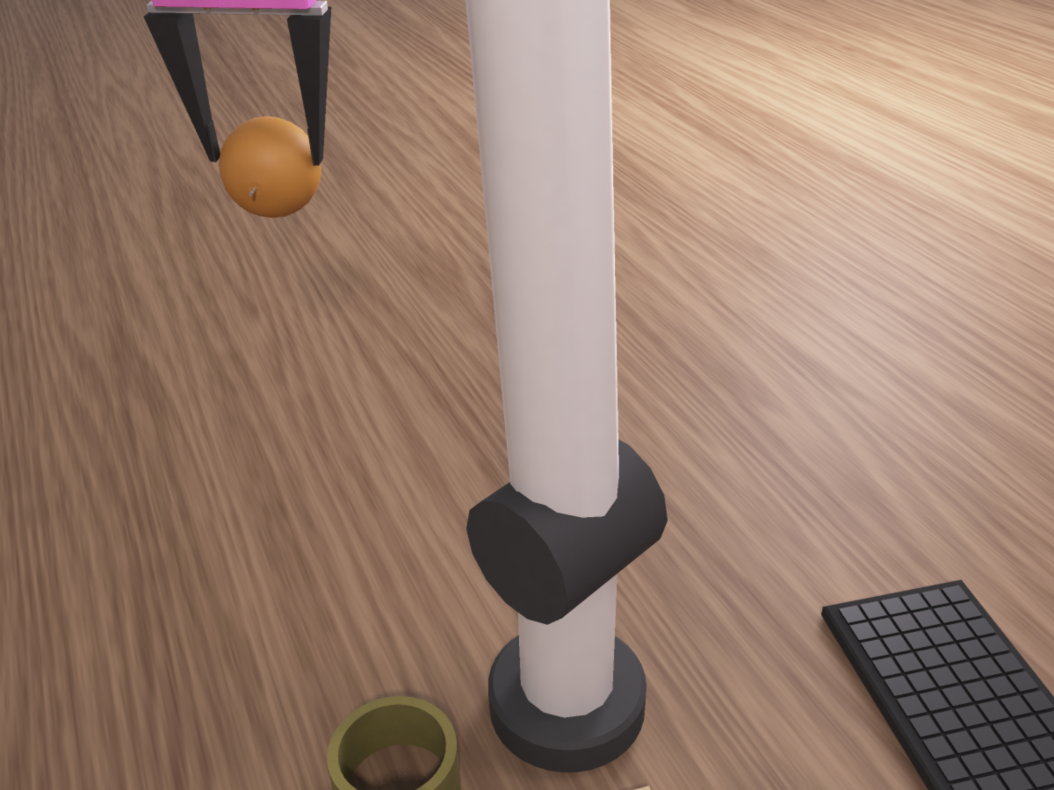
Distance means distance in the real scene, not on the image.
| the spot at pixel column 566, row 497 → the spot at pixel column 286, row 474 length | 49.2 cm |
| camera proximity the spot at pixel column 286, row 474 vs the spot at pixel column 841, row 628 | The spot at pixel column 841, row 628 |
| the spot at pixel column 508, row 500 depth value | 65.2 cm |
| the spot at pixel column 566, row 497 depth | 64.1 cm |
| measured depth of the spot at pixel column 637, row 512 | 67.6 cm |
